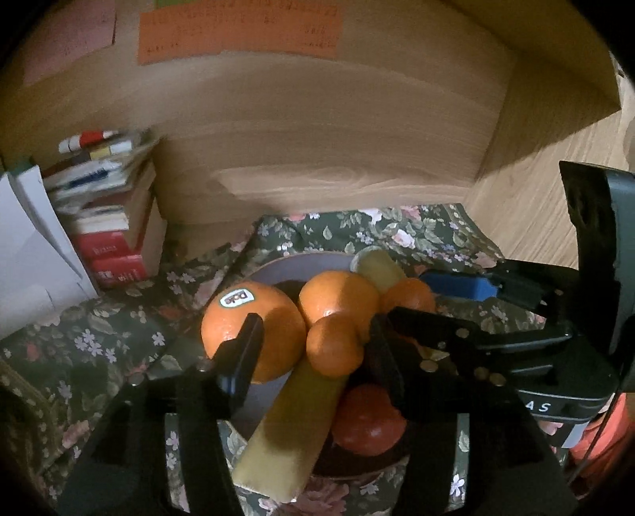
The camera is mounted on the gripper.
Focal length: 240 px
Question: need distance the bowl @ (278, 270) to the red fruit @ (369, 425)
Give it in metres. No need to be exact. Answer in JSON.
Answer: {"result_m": 0.15}

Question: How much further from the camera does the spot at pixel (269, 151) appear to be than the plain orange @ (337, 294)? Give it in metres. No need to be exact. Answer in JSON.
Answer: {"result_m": 0.10}

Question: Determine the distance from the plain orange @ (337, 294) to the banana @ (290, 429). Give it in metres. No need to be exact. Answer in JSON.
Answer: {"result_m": 0.09}

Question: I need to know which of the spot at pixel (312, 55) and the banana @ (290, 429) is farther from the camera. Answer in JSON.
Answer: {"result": "spot at pixel (312, 55)"}

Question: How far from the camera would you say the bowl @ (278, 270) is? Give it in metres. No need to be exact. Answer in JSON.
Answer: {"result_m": 0.22}

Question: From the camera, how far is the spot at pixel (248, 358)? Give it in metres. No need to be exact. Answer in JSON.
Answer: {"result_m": 0.09}

